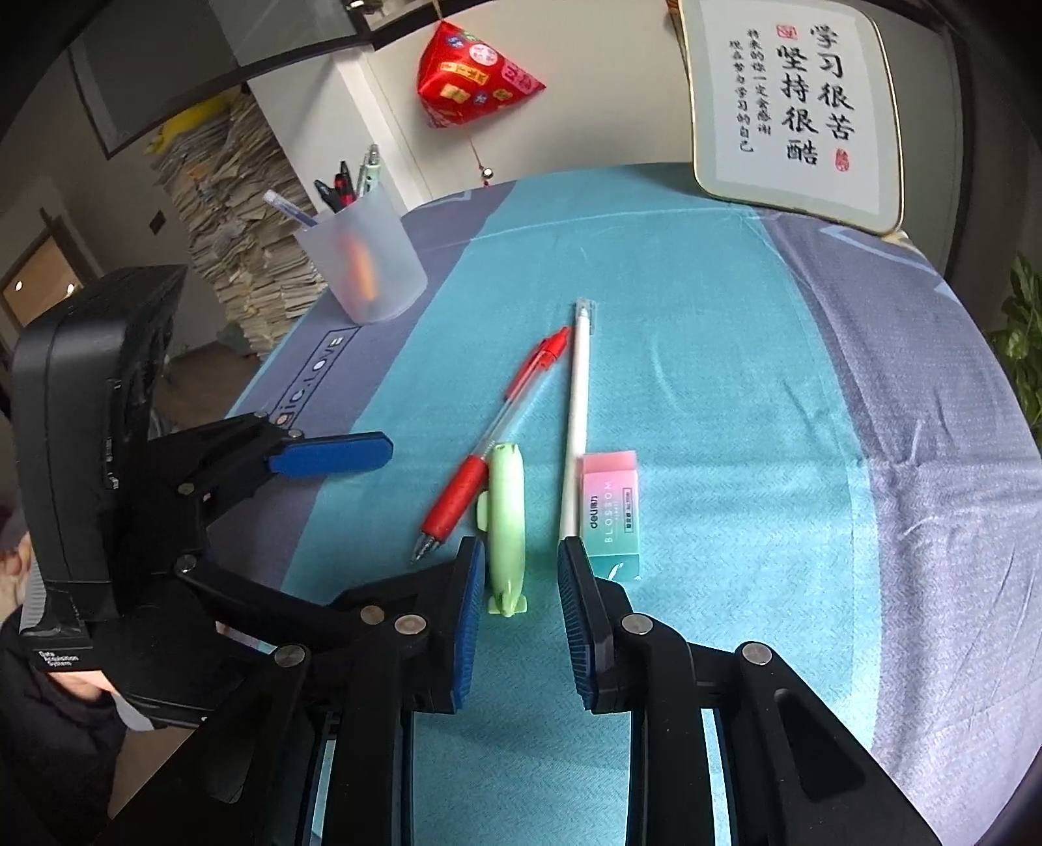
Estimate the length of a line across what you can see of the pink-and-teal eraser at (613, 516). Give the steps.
Actual size ~ 1.9 cm
Edges: (581, 517), (639, 516)
Apparent size = sqrt((639 - 581)**2 + (517 - 516)**2) = 58 px
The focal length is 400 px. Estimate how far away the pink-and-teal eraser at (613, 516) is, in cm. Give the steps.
Distance = focal length * actual size / apparent size = 400 * 1.9 / 58 = 13.1 cm
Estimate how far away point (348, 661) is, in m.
0.068
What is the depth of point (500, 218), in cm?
35.2
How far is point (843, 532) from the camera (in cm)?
10.3
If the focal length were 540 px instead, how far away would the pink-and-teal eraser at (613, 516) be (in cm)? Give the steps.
Distance = focal length * actual size / apparent size = 540 * 1.9 / 58 = 17.7 cm
